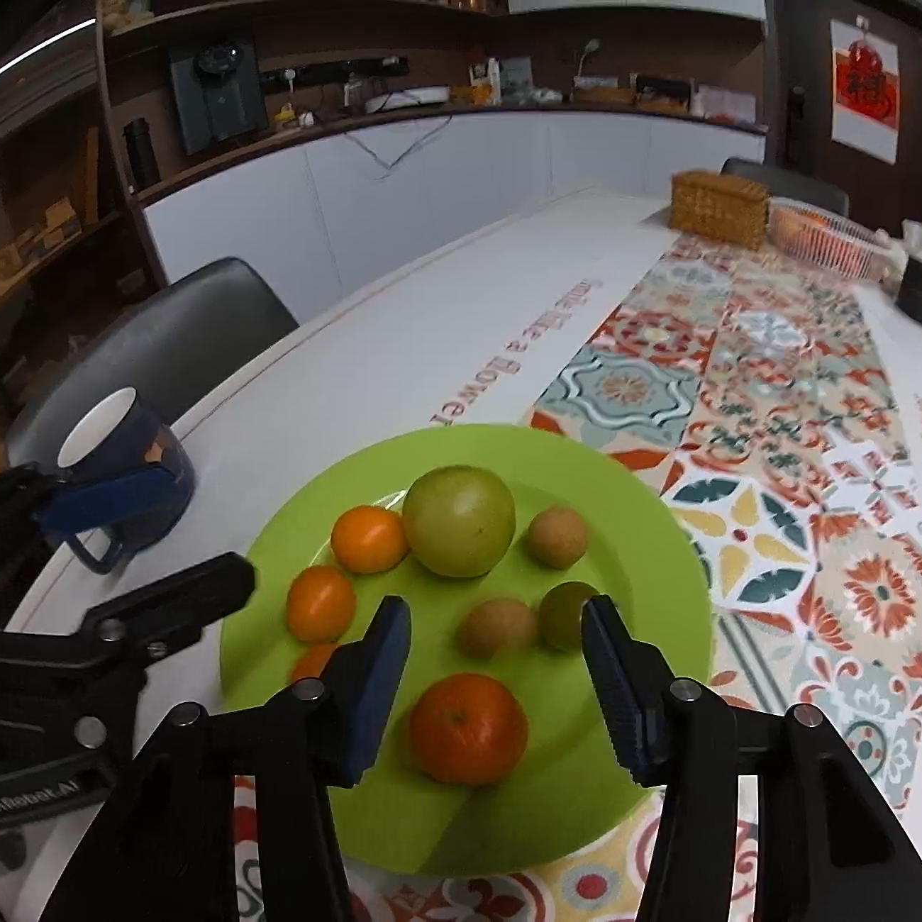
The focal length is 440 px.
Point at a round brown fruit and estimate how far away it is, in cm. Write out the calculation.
Pixel: (558, 532)
Edge pixels: (536, 559), (579, 515)
Size in pixels = √((579 - 536)² + (559 - 515)²) = 62 px
Real size ≈ 2.7 cm
Depth = focal length · real size / size in pixels = 440 · 2.7 / 62 = 19.2 cm
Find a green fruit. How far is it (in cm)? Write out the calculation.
Pixel: (459, 513)
Edge pixels: (403, 521), (515, 521)
Size in pixels = 515 - 403 = 112 px
Real size ≈ 4.7 cm
Depth = focal length · real size / size in pixels = 440 · 4.7 / 112 = 18.5 cm
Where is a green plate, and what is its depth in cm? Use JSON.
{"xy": [408, 824], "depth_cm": 11.9}
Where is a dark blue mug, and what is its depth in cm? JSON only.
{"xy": [132, 481], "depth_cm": 12.3}
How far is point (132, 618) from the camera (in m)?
0.074
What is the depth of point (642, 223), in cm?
60.7
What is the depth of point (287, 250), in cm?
79.9
